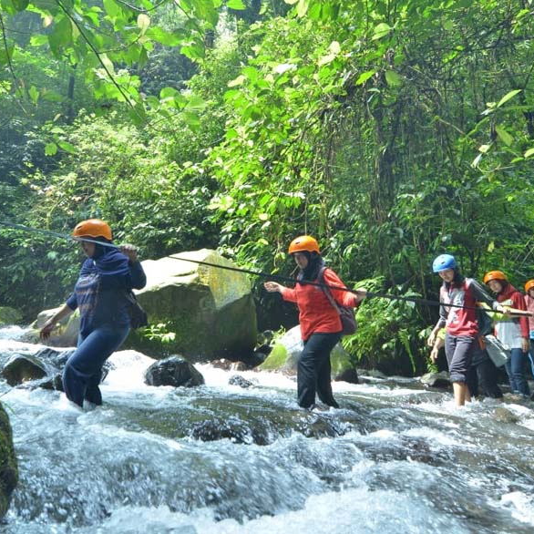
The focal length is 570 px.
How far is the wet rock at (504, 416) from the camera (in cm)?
671.1
